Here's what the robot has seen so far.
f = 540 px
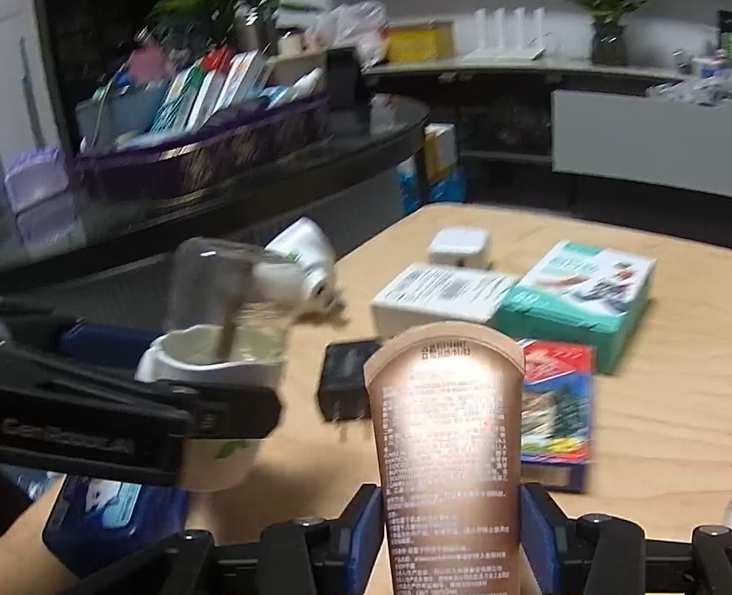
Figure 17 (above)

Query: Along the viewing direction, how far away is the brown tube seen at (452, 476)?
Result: Around 11.8 cm.
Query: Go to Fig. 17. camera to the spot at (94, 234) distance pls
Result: Around 47.3 cm.
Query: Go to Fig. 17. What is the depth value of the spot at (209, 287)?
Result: Around 17.7 cm.
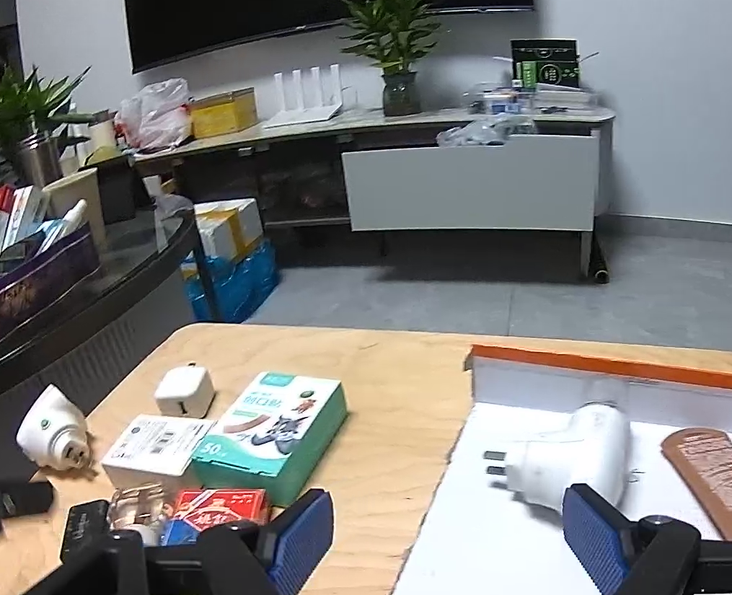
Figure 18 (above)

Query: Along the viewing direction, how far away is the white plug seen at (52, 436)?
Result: Around 36.0 cm.
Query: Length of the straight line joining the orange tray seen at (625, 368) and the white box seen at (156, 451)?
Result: Around 32.3 cm.
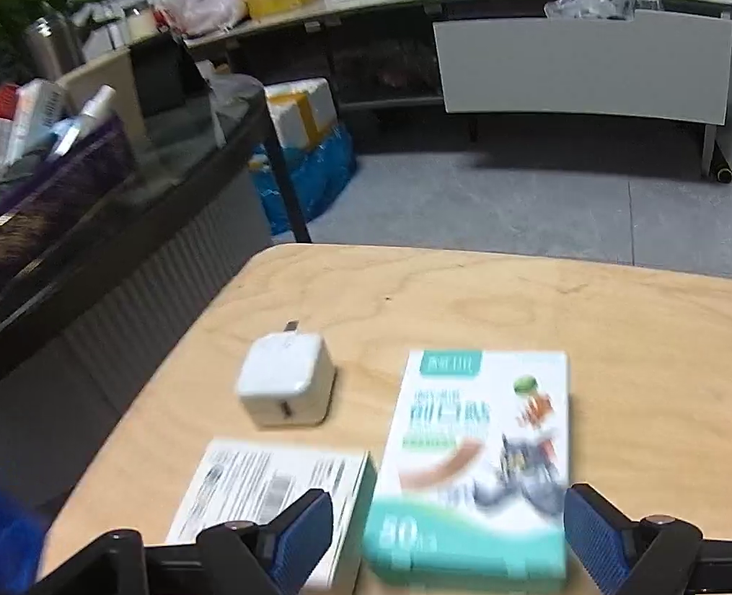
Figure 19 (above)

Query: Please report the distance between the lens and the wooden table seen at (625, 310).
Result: Around 26.9 cm.
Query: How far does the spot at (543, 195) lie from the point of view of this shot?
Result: Around 112.5 cm.
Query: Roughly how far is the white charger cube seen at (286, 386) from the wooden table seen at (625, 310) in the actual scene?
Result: Around 18.3 cm.
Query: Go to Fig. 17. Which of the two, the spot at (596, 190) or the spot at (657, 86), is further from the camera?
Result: The spot at (596, 190).
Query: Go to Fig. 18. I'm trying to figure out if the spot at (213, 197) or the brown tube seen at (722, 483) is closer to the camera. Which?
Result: The brown tube seen at (722, 483).
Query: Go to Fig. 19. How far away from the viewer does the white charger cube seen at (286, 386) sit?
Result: Around 24.5 cm.
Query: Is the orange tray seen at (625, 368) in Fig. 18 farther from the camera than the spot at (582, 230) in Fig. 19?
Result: No.
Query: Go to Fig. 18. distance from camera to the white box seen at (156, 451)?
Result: Around 34.4 cm.
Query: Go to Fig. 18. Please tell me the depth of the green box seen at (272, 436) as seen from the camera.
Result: Around 33.6 cm.
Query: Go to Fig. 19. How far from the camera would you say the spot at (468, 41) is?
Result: Around 100.9 cm.
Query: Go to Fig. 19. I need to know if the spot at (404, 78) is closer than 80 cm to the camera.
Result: No.
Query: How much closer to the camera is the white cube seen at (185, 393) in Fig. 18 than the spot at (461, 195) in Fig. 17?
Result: 109.5 cm.
